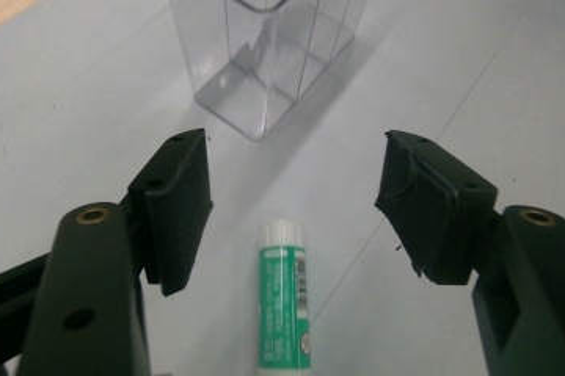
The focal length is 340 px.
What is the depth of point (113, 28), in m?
0.25
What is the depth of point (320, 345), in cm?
17.8
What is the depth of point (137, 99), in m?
0.23
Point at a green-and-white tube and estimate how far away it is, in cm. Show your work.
Pixel: (283, 293)
Opposite edges: (259, 297), (306, 297)
Apparent size = 306 - 259 = 47 px
Physical size: about 2.3 cm
Distance = focal length * physical size / apparent size = 340 * 2.3 / 47 = 16.6 cm
